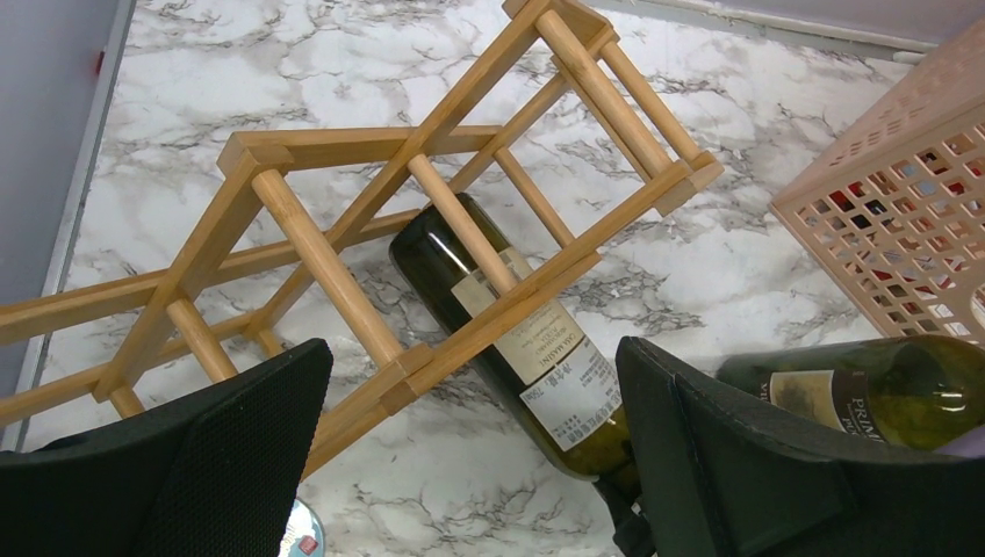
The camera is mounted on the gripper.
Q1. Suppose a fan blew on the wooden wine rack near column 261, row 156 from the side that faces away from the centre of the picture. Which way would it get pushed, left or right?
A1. right

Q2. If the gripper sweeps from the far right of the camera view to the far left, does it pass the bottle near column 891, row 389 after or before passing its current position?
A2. before

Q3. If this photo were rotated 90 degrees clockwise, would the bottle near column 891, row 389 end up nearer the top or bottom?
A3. bottom

